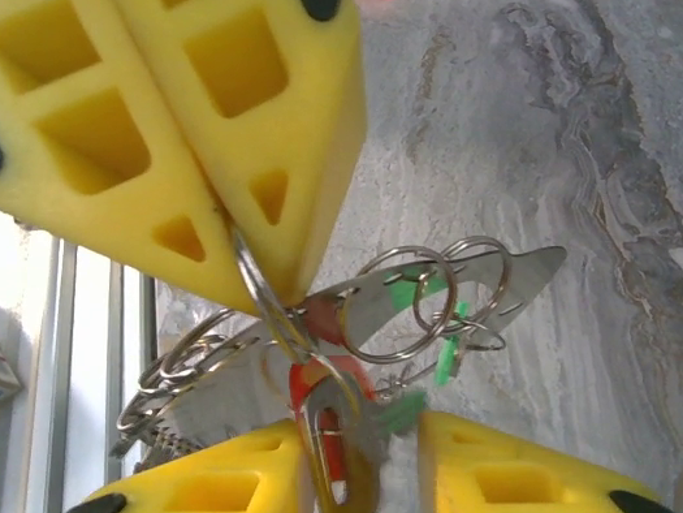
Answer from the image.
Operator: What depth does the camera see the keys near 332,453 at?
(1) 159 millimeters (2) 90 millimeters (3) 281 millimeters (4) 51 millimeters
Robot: (2) 90 millimeters
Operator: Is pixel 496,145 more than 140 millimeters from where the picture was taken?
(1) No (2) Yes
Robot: (2) Yes
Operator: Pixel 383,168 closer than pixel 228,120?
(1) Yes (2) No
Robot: (2) No
